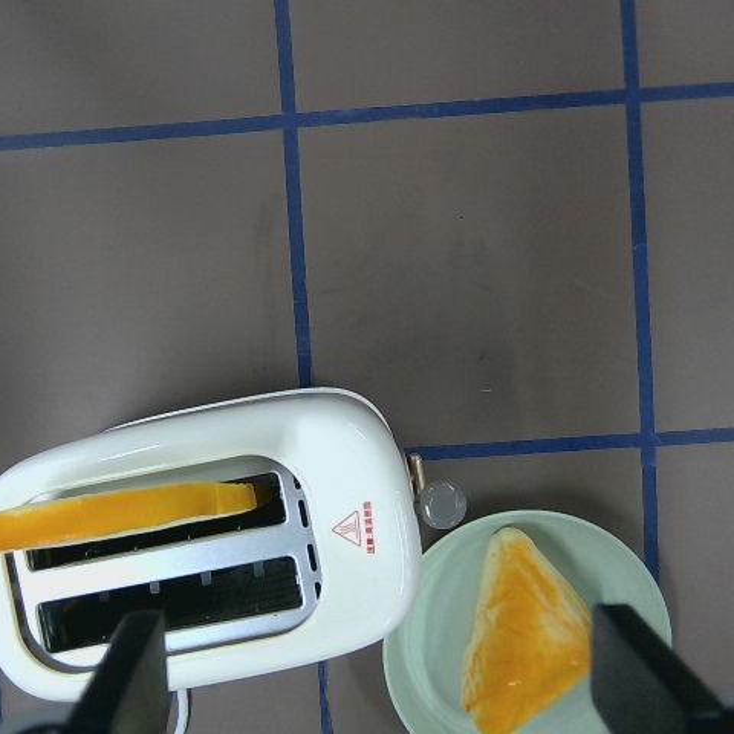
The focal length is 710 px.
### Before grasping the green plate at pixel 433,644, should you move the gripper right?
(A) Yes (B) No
(A) Yes

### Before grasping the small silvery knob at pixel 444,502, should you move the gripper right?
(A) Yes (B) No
(A) Yes

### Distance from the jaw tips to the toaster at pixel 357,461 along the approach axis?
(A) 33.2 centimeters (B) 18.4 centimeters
(B) 18.4 centimeters

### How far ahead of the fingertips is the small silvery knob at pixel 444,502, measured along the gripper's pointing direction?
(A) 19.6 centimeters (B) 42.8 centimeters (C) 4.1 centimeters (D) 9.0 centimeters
(A) 19.6 centimeters

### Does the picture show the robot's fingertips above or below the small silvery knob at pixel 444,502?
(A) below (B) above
(A) below

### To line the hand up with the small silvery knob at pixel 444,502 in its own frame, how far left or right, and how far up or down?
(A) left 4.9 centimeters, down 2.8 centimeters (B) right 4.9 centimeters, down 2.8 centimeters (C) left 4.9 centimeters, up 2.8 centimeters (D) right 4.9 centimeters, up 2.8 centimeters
(B) right 4.9 centimeters, down 2.8 centimeters

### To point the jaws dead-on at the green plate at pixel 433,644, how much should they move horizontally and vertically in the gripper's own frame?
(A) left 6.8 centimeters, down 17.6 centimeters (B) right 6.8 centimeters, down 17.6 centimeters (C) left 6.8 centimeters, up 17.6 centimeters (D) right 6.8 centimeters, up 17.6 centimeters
(B) right 6.8 centimeters, down 17.6 centimeters

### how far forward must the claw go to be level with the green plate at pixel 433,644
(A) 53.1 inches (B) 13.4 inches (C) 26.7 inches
(B) 13.4 inches

